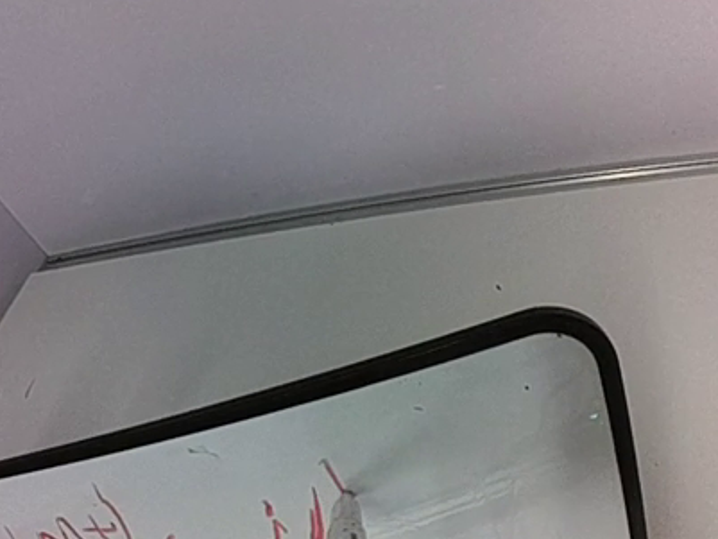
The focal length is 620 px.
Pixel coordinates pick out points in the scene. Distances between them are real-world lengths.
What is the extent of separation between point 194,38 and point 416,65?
19.9 cm

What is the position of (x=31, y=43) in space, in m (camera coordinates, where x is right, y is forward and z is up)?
(-0.335, 0.546, 0.234)

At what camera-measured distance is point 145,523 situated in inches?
7.45

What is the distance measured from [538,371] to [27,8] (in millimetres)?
590

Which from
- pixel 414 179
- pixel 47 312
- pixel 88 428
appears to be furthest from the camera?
pixel 47 312

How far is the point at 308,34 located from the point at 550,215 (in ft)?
0.815

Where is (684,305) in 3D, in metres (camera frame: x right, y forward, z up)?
(0.217, 0.373, -0.023)

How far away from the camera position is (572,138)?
19.93 inches

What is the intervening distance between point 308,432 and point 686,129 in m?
0.452

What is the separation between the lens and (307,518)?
0.592ft

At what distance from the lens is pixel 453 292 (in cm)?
46.2

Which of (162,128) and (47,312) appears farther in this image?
(47,312)

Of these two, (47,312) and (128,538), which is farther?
(47,312)

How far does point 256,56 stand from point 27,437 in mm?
425

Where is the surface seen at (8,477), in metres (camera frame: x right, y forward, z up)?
(-0.126, 0.189, -0.074)

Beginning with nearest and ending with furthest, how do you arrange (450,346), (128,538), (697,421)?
(450,346) < (128,538) < (697,421)

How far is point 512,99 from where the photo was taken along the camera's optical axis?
19.46 inches

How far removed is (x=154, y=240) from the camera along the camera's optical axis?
0.714m

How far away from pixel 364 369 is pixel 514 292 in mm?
303

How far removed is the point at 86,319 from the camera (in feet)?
2.088

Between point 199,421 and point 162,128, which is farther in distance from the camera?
point 162,128

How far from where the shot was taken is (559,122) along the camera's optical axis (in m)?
0.499

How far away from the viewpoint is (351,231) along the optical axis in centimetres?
56.5
